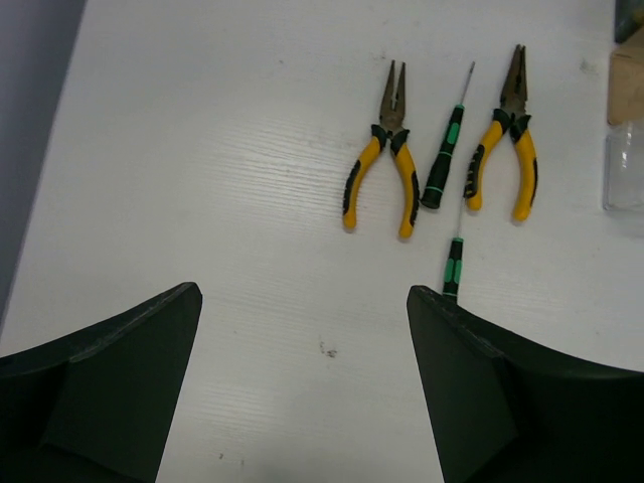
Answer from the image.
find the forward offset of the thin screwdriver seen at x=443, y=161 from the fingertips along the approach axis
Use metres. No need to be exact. 0.19
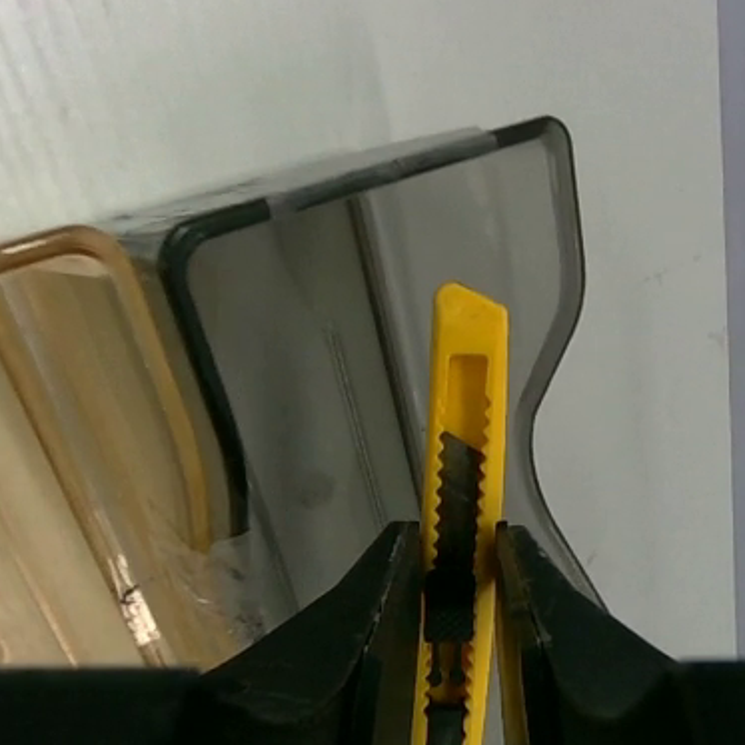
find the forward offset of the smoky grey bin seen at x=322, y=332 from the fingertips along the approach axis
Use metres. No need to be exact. 0.06
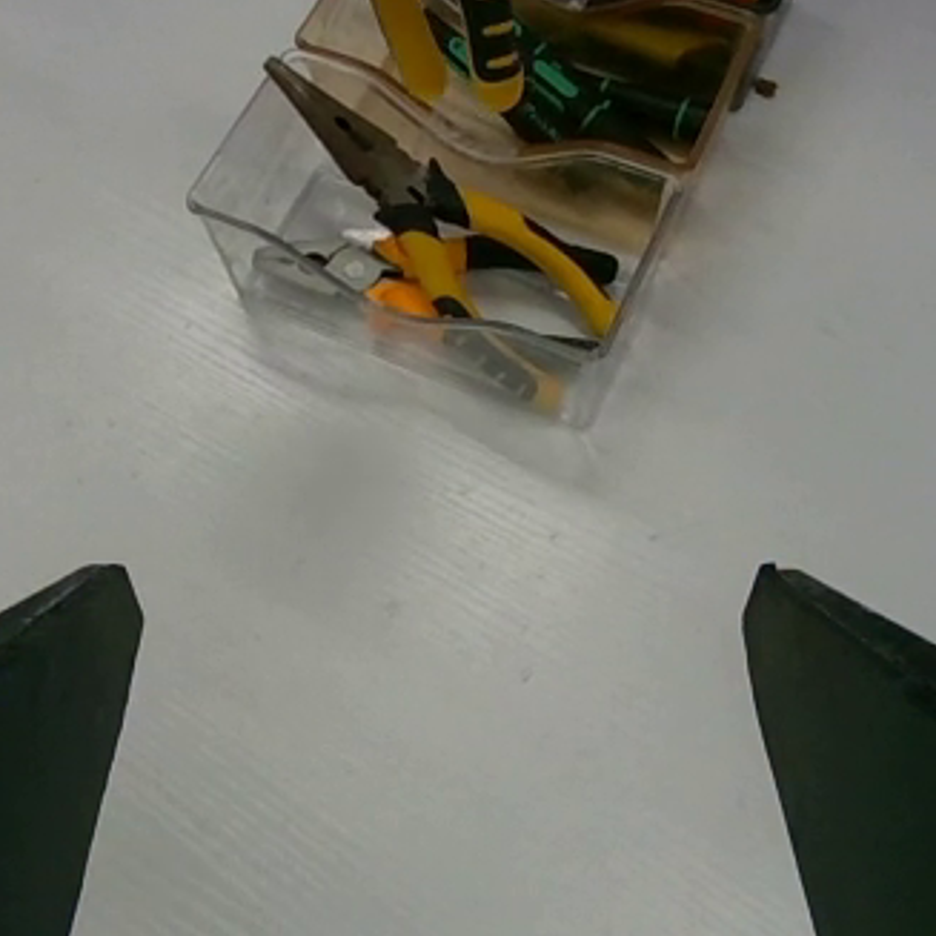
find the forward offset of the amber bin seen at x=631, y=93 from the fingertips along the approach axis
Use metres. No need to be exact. 0.33
